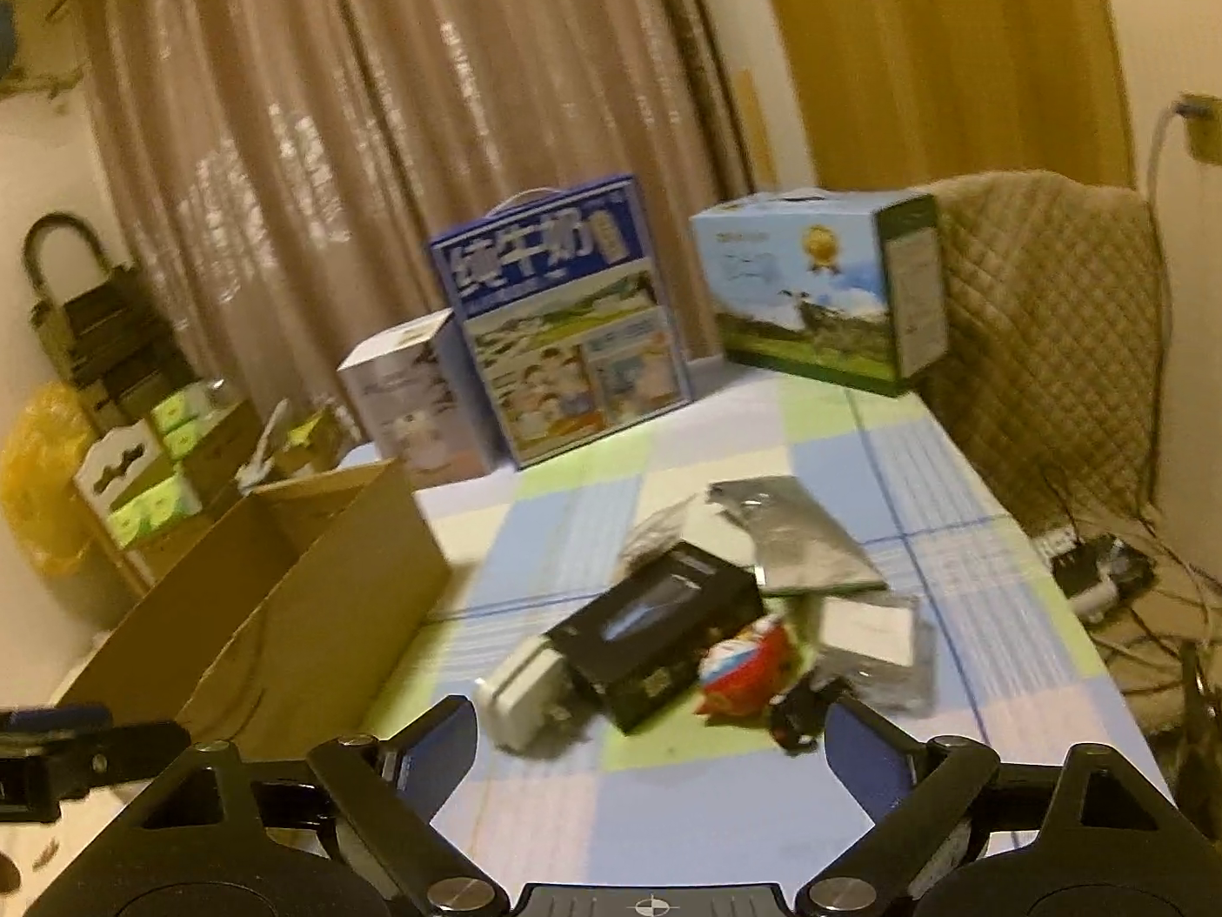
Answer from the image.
After a left-right flip of the image, is the red toy to the right or left of the white charger? left
If this photo were printed on clear film and viewed from the back, would the white charger be on the right or left of the red toy? right
